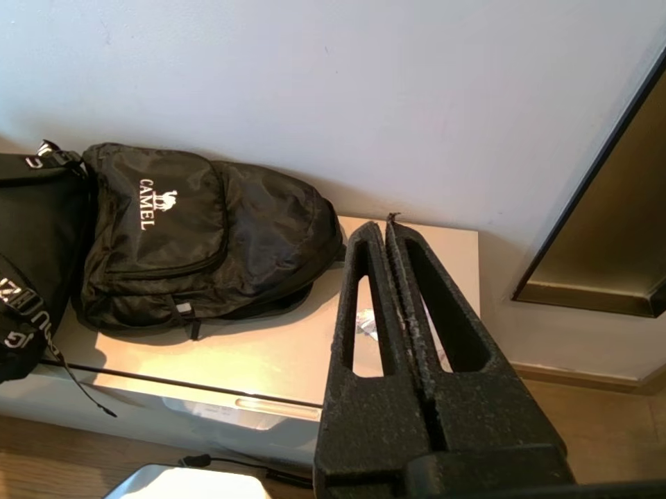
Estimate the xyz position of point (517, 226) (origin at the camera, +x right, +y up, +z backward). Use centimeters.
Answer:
(34.5, 4.3, -84.4)

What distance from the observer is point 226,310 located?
2.240ft

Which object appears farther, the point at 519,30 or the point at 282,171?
the point at 282,171

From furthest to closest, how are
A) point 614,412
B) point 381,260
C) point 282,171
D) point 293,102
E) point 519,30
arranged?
point 614,412 > point 282,171 > point 293,102 > point 519,30 > point 381,260

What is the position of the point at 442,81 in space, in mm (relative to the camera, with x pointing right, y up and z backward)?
(147, 227, -606)

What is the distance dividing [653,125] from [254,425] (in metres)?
0.75

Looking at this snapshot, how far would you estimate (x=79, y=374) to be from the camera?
68.8cm

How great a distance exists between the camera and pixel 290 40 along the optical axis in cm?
58.7

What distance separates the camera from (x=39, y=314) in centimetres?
58.7

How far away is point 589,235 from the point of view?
859 mm

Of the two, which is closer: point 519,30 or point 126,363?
point 519,30

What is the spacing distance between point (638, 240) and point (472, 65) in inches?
21.59

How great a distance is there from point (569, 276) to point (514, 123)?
0.51 m

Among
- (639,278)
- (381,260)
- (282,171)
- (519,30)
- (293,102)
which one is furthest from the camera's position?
(639,278)

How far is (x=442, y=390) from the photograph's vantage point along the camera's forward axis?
78 mm

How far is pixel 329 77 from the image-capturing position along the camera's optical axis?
627 millimetres

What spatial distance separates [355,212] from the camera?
2.849 feet

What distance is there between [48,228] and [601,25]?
0.78 meters

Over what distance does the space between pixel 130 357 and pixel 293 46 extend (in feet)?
1.73

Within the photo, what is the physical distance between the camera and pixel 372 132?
2.283ft

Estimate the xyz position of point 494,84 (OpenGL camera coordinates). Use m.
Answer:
(0.215, 0.219, -0.598)

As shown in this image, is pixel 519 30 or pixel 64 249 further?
pixel 64 249

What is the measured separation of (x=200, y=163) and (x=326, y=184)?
0.22m
